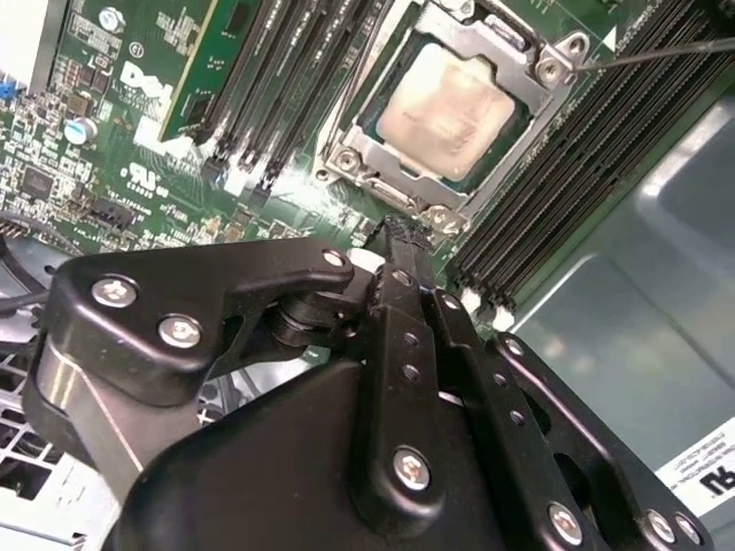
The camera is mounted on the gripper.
1. Give the depth of pixel x=423, y=181 relative to the camera.
1: 148.6 centimeters
2: 74.6 centimeters
3: 37.5 centimeters
4: 18.8 centimeters
4
2. Guess how far pixel x=309, y=343 is from the lens.
1: 11.2 centimeters
2: 21.8 centimeters
1
3. Would you say pixel x=206, y=296 lies more than 20 centimeters from where the camera is?
1: Yes
2: No
2
4. Estimate the distance from the camera to pixel x=59, y=468.
1: 5.4 centimeters
2: 19.9 centimeters
3: 10.3 centimeters
4: 2.8 centimeters
2
5. In three-dimensional space, how far apart are pixel x=206, y=296 and pixel x=423, y=181?
1: 5.9 centimeters
2: 12.8 centimeters
3: 18.9 centimeters
4: 8.7 centimeters
2
6. Looking at this photo, what's the depth of pixel x=493, y=518?
1: 4.0 centimeters
2: 6.9 centimeters
2
